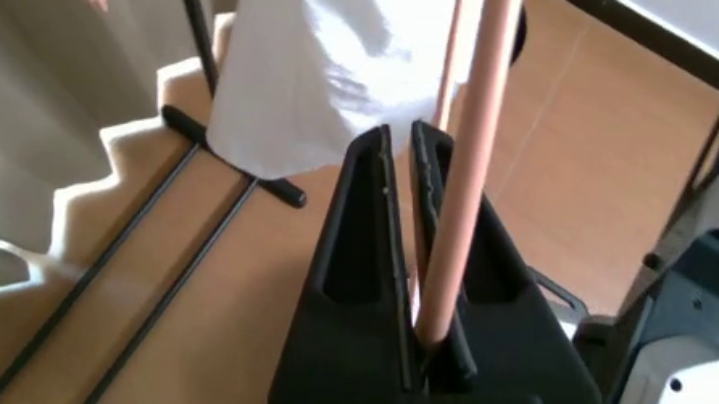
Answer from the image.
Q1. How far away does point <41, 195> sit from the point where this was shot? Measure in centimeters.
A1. Somewhere near 107.1 cm.

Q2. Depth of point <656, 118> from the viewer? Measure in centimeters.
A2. Around 146.7 cm.

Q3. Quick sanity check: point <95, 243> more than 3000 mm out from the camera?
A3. No

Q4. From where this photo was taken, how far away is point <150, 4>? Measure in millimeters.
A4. About 1043 mm from the camera.

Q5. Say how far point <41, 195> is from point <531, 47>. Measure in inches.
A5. Just about 50.9 in.

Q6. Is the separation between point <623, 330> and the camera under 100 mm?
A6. No

